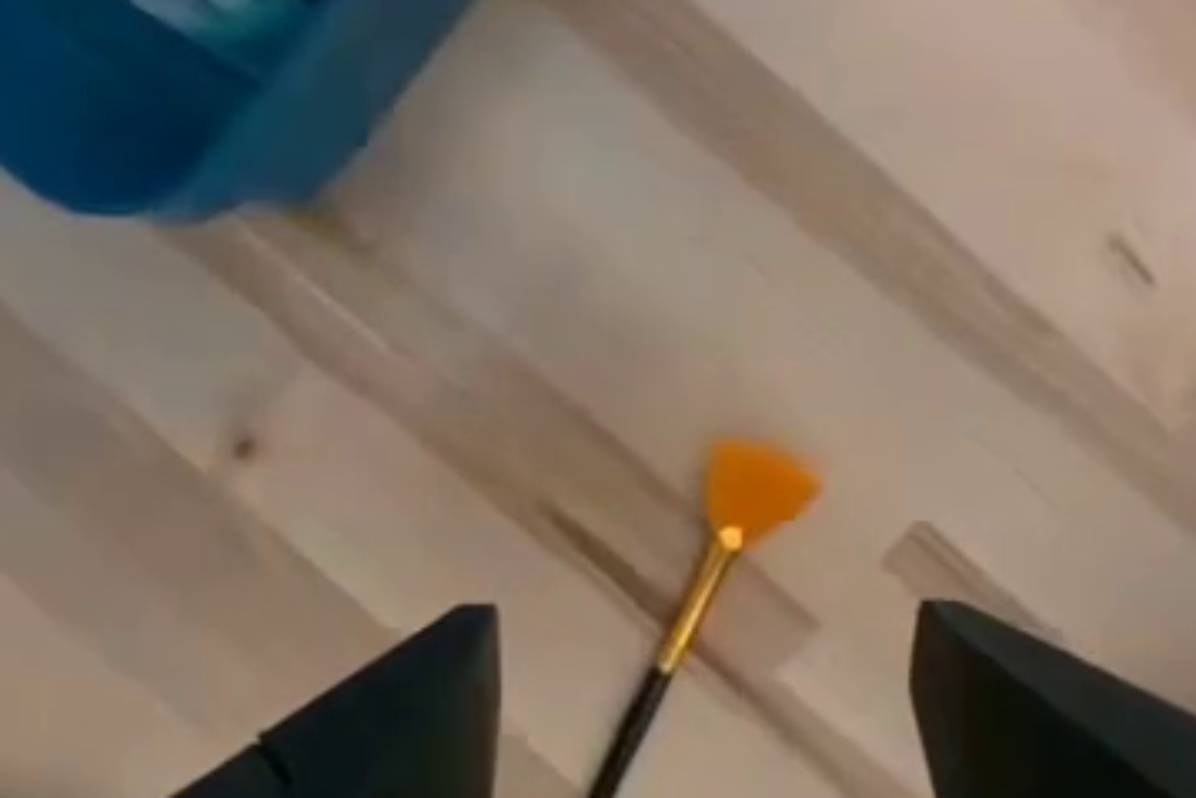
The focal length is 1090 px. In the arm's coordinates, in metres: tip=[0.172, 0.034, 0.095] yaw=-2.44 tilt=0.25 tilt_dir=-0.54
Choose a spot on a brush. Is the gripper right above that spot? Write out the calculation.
Brush: at (756, 492)
Going straight down, the gripper lands at: (727, 499)
Gap right in the image ≈ 0.006 m
Gap up in the image ≈ 0.001 m
Image right, in the arm's axes = (cos(yaw), sin(yaw)) = (cos(-2.44), sin(-2.44)) = (-0.764, -0.645)
Image up, in the arm's axes = (-sin(yaw), cos(yaw)) = (0.645, -0.764)
Move = gap right * image right + gap up * image up = 0.006 * (-0.764, -0.645) + 0.001 * (0.645, -0.764) = (-0.004, -0.005) m
New position = tip + move = (0.172, 0.034) + (-0.004, -0.005) = (0.168, 0.029) m
Distance to move = sqrt((-0.004)^2 + (-0.005)^2) = 0.006 m
Lined up (within 0.02 m)? 0.006 < 0.02, so yes
